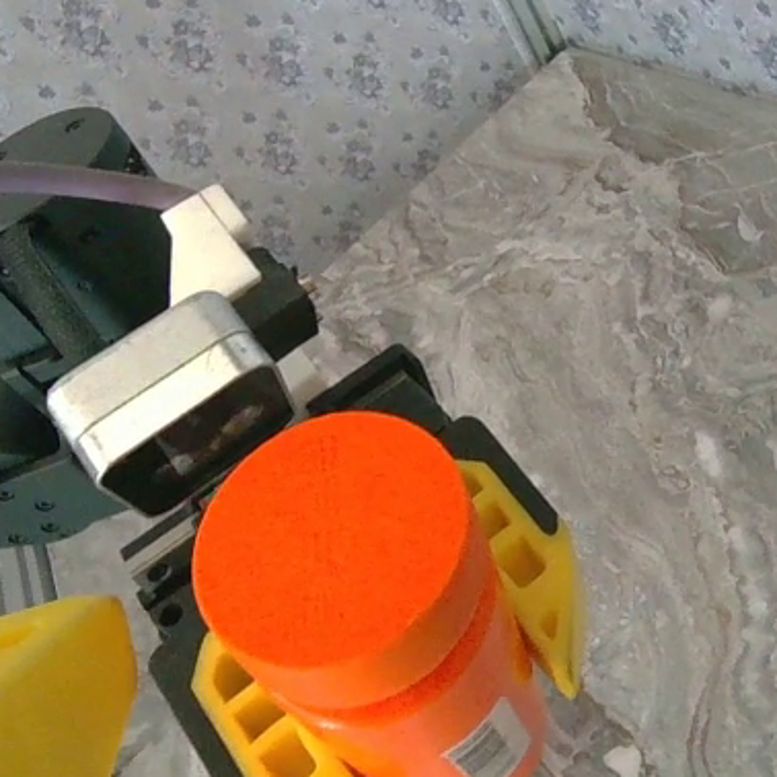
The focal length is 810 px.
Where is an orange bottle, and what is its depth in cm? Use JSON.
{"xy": [346, 578], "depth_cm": 13.2}
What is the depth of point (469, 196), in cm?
76.2
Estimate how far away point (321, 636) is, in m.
0.126
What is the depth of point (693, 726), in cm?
40.2
